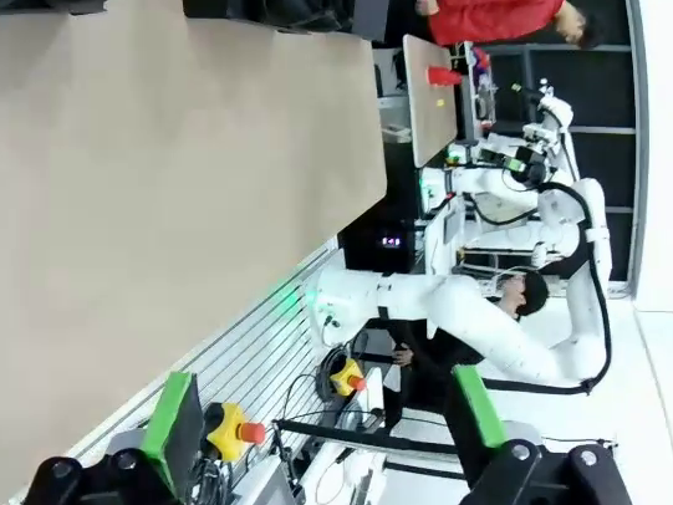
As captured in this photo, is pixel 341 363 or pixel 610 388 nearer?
pixel 341 363

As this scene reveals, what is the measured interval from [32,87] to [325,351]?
95.0 centimetres

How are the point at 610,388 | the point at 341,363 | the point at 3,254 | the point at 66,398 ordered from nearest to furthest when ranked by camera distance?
the point at 3,254 < the point at 66,398 < the point at 341,363 < the point at 610,388

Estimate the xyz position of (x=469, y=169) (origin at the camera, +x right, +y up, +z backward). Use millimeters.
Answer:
(635, 394, -2070)

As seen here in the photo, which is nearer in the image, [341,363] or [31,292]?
[31,292]

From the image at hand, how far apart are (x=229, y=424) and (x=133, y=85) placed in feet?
1.824

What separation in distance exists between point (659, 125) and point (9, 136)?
4427 millimetres

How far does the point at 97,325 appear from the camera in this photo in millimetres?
397

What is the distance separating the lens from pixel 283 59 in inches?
27.18

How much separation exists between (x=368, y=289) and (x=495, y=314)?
305 millimetres

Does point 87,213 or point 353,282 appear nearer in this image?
point 87,213

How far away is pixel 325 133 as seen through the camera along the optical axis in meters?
0.847

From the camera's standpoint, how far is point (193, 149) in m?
0.518

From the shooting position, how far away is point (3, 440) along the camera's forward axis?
0.945 ft

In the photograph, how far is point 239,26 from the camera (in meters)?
0.578

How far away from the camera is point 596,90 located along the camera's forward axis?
352.3cm

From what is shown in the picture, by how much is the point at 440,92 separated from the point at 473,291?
1.800 meters

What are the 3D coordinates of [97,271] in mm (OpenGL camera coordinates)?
(-232, -18, -397)

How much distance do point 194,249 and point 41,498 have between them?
46.6 cm

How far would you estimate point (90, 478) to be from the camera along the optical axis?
9.0cm

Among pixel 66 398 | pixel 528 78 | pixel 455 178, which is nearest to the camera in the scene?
pixel 66 398

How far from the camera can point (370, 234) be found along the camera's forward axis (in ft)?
9.866

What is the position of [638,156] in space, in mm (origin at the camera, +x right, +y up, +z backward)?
(2844, 907, -3518)
